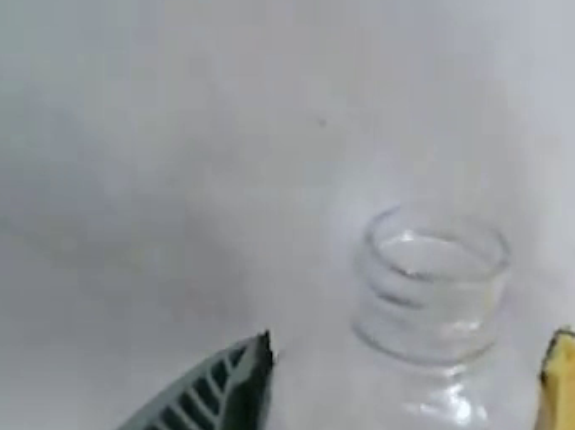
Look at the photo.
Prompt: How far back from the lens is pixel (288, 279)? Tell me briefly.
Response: Around 12.4 cm.

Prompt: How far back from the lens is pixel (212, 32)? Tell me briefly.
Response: Around 10.7 cm.

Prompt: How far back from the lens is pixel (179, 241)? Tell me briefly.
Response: Around 12.2 cm.

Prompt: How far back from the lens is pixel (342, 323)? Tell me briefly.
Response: Around 12.5 cm.

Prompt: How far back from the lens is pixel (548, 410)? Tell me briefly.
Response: Around 11.0 cm.

